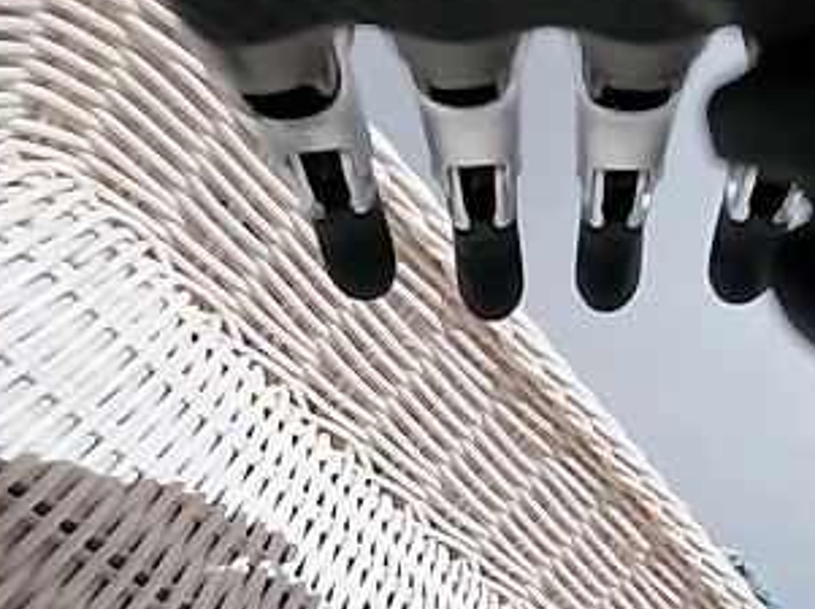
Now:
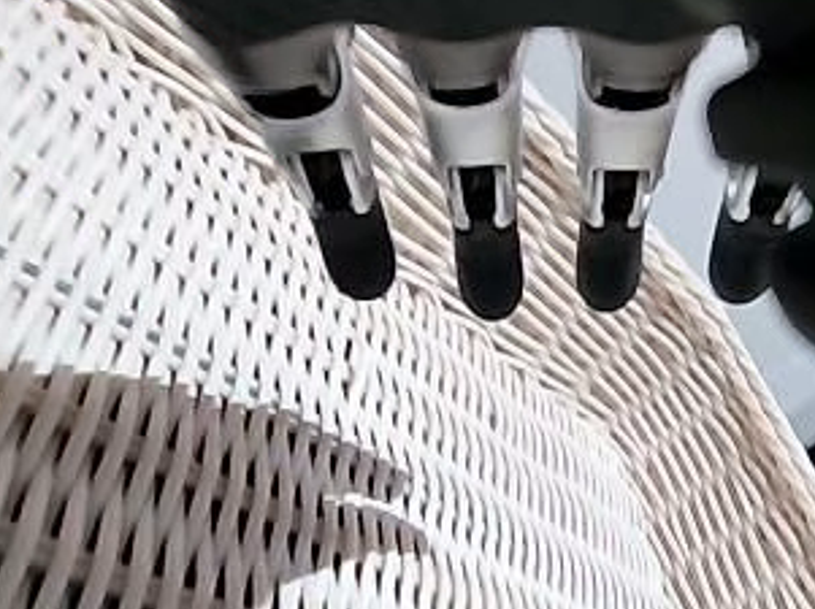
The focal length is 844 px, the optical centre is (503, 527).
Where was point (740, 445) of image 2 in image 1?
out of view
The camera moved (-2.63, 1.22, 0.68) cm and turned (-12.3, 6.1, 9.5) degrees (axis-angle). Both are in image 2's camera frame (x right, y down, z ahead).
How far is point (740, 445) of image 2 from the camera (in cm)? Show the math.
In image 1: out of view, so can't triangulate
Depth by eye ≈ 30.8 cm
